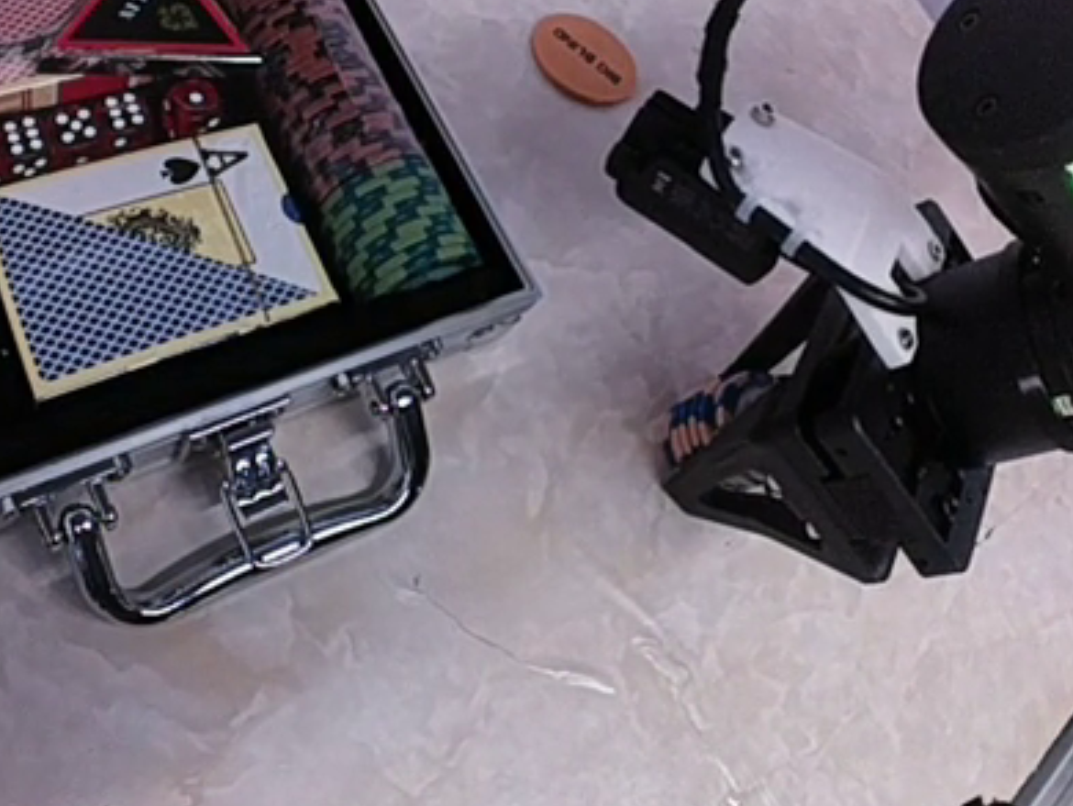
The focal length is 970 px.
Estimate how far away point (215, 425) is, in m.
0.237
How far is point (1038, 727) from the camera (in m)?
0.366
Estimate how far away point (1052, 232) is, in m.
0.169
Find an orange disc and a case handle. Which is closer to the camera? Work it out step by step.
Orange disc: pixel (584, 59), depth ≈ 39.1 cm
Case handle: pixel (279, 526), depth ≈ 24.9 cm
Comparison: 24.9 < 39.1
Closer: case handle
